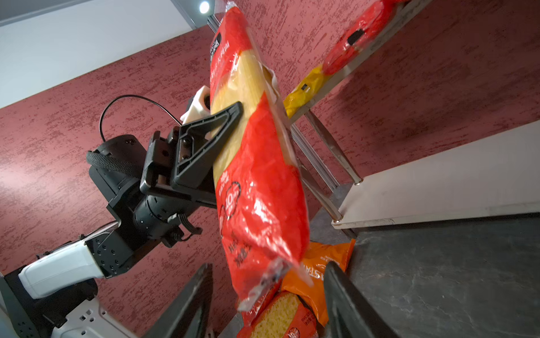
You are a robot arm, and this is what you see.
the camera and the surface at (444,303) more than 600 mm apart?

No.

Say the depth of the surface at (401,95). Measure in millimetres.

525

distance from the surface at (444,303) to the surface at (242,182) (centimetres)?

37.0

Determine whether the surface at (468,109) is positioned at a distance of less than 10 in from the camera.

No.

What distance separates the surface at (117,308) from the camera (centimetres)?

58.4

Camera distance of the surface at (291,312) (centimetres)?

41.8

